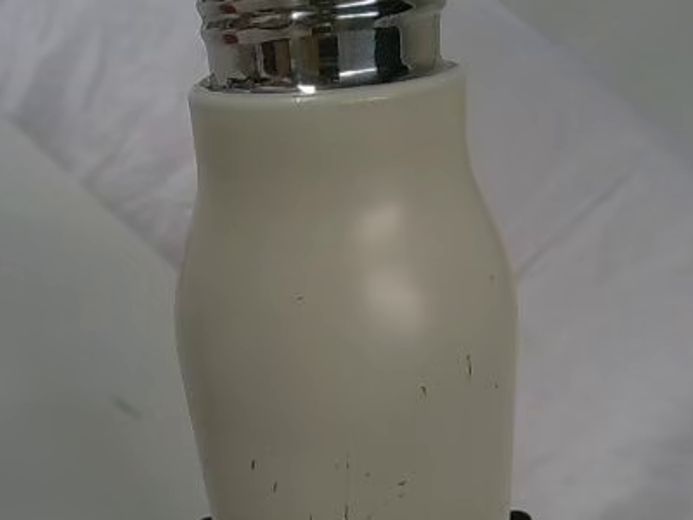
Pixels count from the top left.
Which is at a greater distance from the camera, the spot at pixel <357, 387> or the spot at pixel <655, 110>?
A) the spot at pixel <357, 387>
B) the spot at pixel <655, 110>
B) the spot at pixel <655, 110>
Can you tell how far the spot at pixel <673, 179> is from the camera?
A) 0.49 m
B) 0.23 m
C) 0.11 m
A) 0.49 m
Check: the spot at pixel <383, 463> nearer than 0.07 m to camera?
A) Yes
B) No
B) No
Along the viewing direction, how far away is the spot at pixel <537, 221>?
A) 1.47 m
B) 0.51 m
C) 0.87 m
B) 0.51 m
